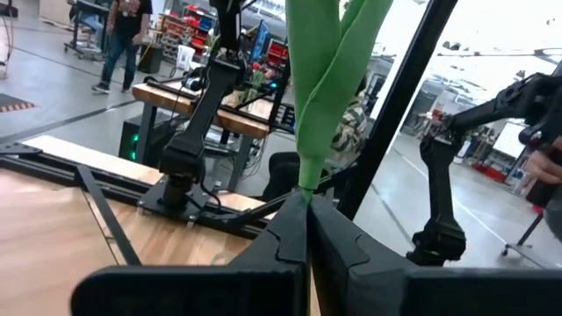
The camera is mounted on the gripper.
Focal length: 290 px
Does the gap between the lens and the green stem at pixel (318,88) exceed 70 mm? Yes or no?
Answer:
Yes
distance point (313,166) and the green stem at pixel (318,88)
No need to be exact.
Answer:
Roughly 27 mm
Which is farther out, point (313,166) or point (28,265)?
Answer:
Point (28,265)
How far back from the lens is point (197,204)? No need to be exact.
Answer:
Roughly 628 mm
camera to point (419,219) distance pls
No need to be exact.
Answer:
Roughly 3377 mm
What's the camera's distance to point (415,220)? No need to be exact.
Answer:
Roughly 3287 mm
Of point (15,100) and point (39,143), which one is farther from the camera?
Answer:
Point (15,100)
